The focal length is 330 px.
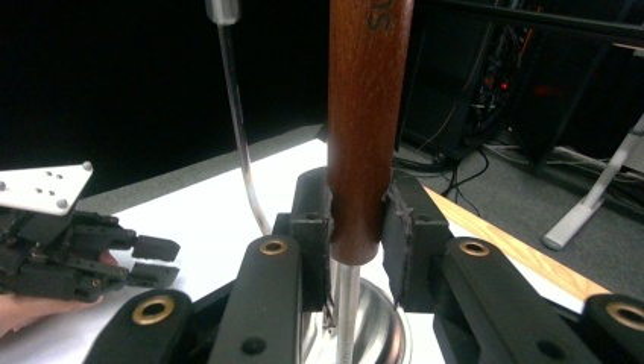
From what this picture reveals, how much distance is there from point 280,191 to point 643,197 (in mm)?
1890

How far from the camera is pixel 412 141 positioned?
1.79 meters

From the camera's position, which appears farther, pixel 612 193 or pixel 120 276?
pixel 612 193

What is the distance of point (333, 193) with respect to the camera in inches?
3.60

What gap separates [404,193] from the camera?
86 millimetres

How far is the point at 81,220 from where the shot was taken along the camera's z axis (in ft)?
0.97

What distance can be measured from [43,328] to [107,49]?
982mm

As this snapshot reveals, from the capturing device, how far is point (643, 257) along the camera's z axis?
4.116 ft

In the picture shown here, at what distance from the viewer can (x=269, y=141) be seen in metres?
1.59

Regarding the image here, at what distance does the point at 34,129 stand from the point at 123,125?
0.786 feet

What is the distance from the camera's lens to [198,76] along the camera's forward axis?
1239 mm

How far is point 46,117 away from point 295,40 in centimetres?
95.4

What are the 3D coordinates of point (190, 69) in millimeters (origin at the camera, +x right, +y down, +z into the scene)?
(-479, -414, 1205)

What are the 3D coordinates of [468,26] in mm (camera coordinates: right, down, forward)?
(586, -620, 1308)

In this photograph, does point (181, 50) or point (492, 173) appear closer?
point (181, 50)

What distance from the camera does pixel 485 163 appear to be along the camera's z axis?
5.771 feet

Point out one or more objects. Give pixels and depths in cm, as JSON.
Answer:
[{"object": "wooden handle", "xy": [365, 114], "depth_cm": 7.9}]

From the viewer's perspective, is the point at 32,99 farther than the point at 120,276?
Yes
